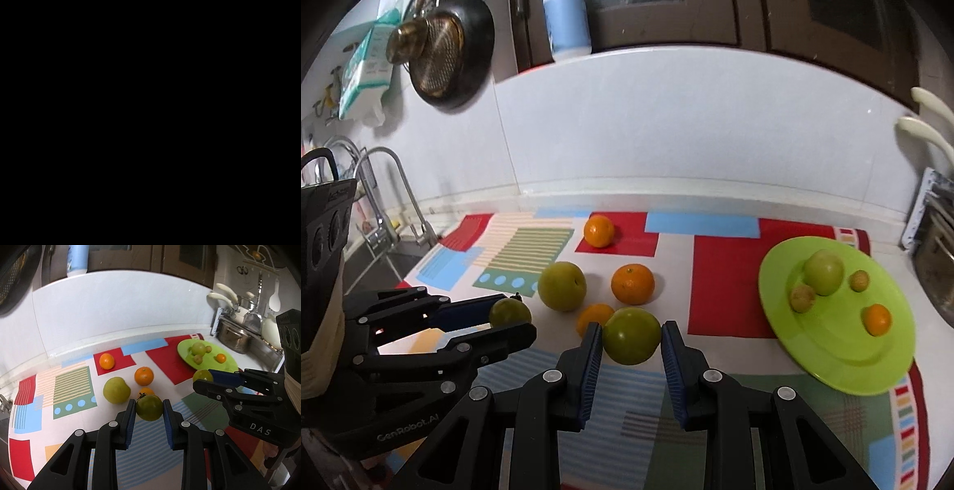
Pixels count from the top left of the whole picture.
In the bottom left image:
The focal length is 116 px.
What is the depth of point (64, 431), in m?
0.150
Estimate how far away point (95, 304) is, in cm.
24.2
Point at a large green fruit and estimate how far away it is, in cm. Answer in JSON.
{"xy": [116, 390], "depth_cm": 18.7}
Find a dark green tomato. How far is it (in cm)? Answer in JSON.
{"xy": [149, 407], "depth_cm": 10.7}
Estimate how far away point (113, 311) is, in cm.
28.1
